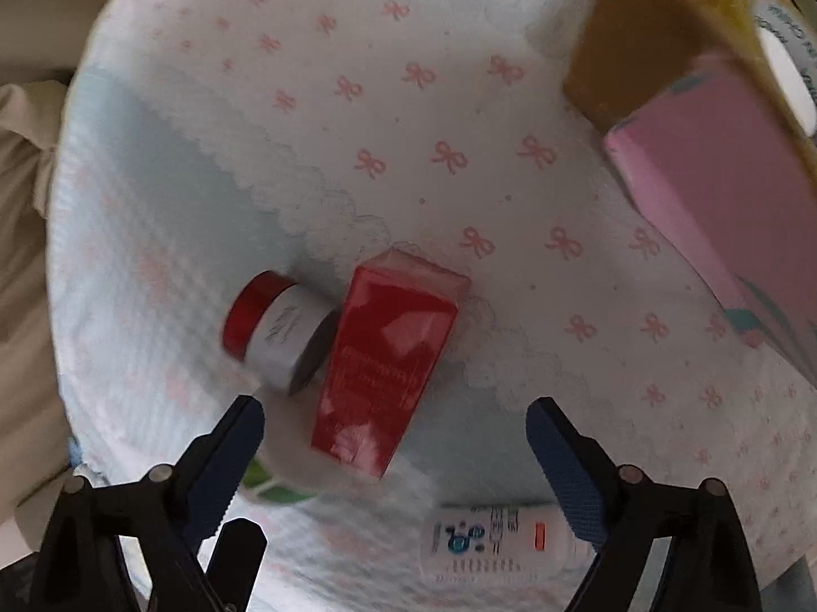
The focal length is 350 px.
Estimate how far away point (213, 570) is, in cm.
9.4
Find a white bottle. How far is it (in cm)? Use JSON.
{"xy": [481, 545], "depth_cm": 15.6}
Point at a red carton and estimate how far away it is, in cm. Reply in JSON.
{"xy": [399, 311], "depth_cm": 12.7}
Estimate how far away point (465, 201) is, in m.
0.139
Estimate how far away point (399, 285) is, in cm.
12.5
